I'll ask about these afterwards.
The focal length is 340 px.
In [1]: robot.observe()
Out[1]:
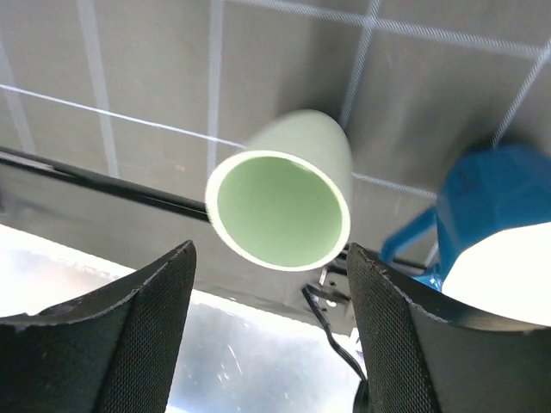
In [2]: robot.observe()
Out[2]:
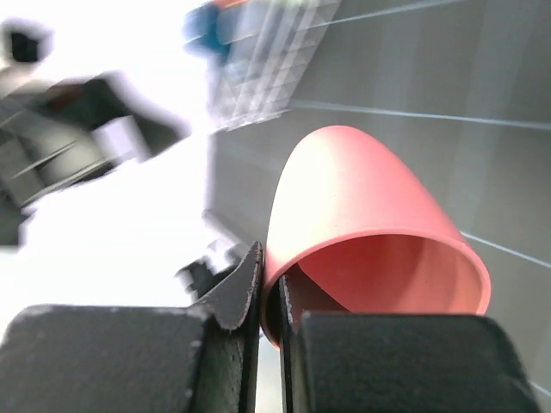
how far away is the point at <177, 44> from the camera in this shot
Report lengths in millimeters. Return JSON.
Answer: {"estimate_mm": 772}
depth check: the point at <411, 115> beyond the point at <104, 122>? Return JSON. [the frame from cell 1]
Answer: {"estimate": false}
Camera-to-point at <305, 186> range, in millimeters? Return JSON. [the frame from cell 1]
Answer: {"estimate_mm": 266}
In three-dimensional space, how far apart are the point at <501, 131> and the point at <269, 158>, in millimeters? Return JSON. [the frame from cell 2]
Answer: {"estimate_mm": 395}
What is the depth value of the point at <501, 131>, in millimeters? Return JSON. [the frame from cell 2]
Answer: {"estimate_mm": 295}
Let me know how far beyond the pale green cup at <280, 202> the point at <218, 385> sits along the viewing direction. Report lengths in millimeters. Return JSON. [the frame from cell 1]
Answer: {"estimate_mm": 277}
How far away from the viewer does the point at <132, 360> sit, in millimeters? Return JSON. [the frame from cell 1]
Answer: {"estimate_mm": 80}
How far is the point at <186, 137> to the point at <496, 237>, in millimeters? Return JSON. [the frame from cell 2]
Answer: {"estimate_mm": 316}
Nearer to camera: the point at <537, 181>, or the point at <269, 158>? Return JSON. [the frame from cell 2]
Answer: {"estimate": "point at <537, 181>"}
